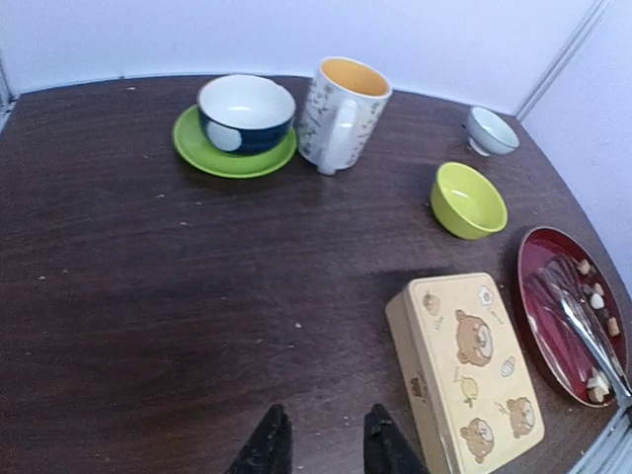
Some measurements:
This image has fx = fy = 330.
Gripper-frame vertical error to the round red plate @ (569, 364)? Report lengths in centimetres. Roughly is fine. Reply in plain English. The gripper's vertical error to the round red plate @ (569, 364), expressed in its own frame, is 21 centimeters down.
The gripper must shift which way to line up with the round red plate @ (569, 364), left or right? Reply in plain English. To line up with the round red plate, the gripper must shift right.
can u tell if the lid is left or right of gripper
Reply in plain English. The side of the gripper that the lid is on is the right.
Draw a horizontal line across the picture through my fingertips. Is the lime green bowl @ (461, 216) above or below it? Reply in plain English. In the picture, the lime green bowl @ (461, 216) is above the fingertips.
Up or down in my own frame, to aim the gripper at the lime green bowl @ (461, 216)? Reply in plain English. In the tool frame, the vertical direction toward the lime green bowl @ (461, 216) is down.
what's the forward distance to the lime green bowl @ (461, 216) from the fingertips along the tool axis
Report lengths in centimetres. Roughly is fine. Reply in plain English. Along where the gripper points, the separation between its tips and the lime green bowl is 29 centimeters.
